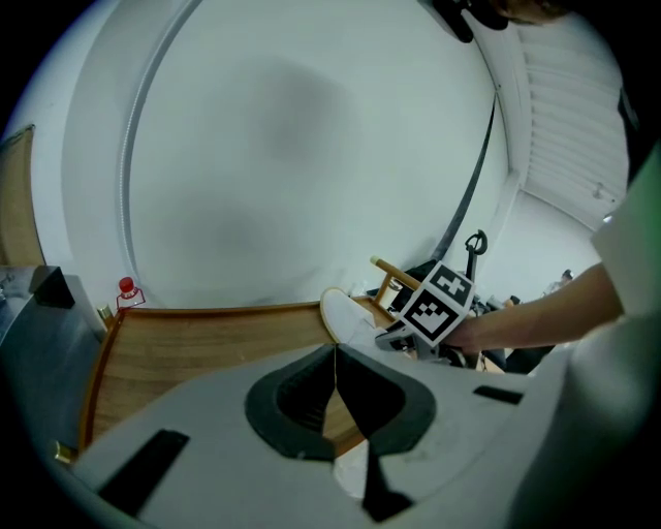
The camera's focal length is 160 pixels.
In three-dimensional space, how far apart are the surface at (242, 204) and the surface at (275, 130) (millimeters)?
Around 191 millimeters, point to point.
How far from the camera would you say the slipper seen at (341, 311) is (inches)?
That's 14.4 inches.
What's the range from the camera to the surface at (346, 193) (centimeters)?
Depth: 47.6 centimeters.
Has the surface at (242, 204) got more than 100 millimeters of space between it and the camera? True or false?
true
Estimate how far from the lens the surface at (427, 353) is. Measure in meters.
0.182 meters from the camera.
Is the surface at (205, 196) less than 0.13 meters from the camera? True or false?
false
